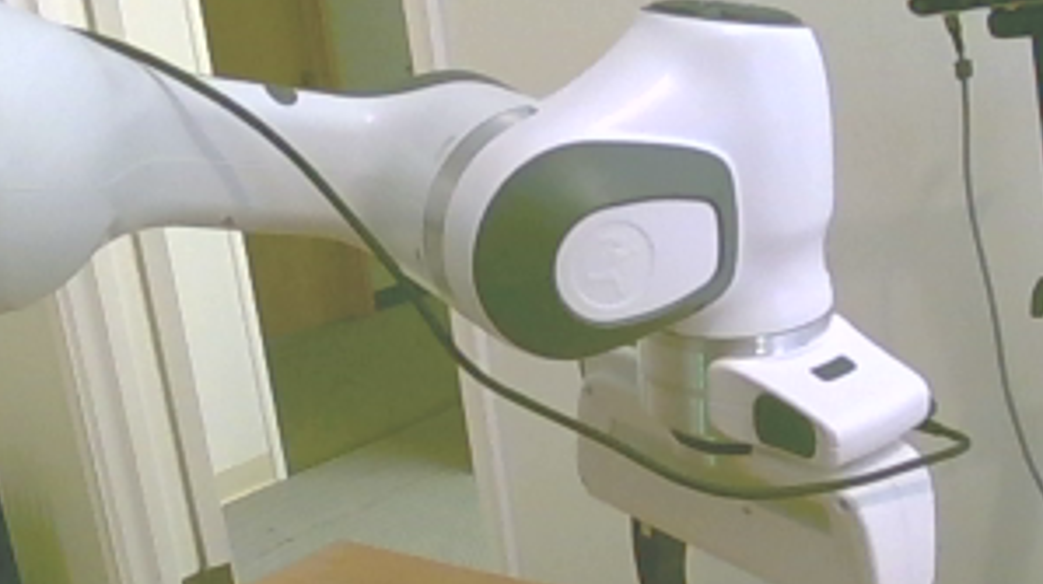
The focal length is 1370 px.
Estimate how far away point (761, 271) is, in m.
0.56
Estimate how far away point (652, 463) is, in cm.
66.1
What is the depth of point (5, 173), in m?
0.40
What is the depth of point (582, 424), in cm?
69.6
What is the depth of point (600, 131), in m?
0.51
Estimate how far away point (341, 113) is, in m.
0.58
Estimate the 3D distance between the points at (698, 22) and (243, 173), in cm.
19.0
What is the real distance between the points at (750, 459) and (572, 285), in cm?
14.7
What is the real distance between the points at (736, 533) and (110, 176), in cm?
32.2
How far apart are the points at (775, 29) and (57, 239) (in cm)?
27.6
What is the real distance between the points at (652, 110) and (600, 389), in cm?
18.9
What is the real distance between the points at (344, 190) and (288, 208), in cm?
2.6
